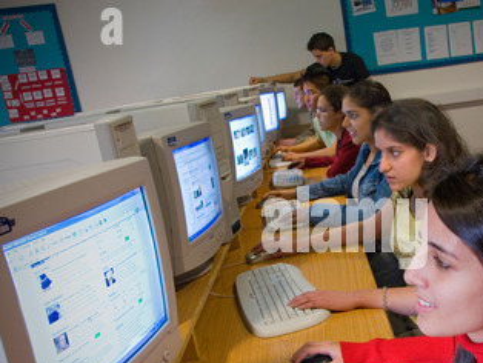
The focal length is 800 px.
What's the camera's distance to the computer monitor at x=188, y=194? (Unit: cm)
192.8 cm

